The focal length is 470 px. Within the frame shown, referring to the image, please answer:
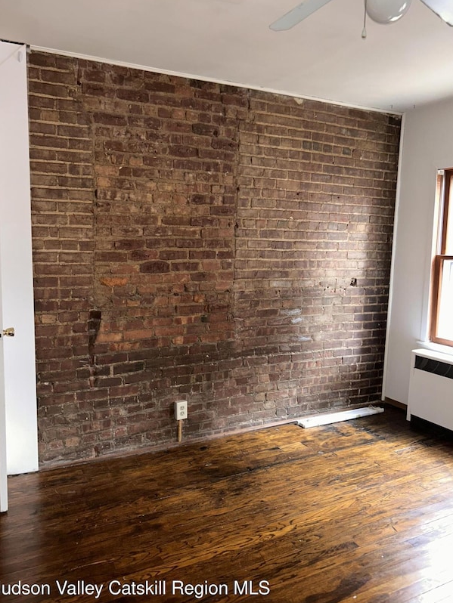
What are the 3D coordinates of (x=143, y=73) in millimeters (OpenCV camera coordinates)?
(-528, -1449, 2963)

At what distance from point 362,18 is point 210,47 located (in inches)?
33.9

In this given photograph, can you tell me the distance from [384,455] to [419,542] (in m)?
0.93

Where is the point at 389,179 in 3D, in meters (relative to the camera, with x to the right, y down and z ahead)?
(1.40, -1.05, 4.02)

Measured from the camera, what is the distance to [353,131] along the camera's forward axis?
3795mm

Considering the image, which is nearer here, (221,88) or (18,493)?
(18,493)

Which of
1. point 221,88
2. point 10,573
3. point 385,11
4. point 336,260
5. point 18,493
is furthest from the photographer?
point 336,260

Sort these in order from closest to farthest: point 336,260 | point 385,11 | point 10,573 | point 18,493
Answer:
point 385,11, point 10,573, point 18,493, point 336,260

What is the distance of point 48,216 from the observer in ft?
9.19

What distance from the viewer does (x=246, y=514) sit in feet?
8.34

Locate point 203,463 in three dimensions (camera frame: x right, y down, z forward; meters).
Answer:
(-0.15, 1.06, 3.09)

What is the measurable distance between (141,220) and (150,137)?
0.54 metres

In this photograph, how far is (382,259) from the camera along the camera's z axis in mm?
4119

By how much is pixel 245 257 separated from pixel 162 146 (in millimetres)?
970

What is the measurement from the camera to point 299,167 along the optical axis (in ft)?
11.8

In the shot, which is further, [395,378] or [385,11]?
[395,378]

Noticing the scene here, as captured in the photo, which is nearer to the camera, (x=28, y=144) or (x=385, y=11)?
(x=385, y=11)

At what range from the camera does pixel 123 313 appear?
309cm

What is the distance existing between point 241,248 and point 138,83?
1.30 meters

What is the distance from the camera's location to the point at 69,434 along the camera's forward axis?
3.00 m

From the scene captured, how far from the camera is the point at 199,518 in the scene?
98.2 inches

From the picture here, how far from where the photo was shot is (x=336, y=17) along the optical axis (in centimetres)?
218

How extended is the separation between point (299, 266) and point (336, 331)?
690 mm
